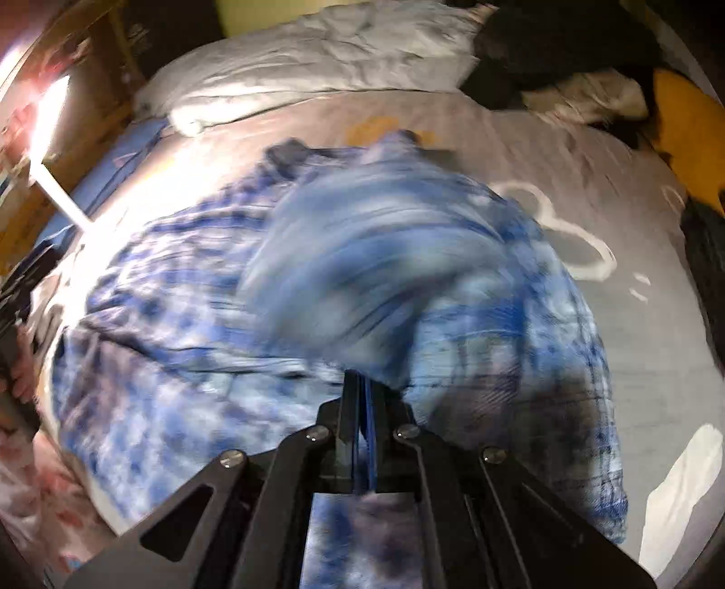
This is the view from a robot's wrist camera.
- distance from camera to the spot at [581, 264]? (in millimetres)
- 162 millimetres
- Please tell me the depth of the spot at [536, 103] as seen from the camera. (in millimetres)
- 310 millimetres
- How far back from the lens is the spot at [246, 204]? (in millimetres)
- 275 millimetres
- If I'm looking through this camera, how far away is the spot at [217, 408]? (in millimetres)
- 143 millimetres
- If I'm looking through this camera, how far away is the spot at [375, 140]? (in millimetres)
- 317 millimetres
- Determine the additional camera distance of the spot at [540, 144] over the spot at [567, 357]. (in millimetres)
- 149 millimetres
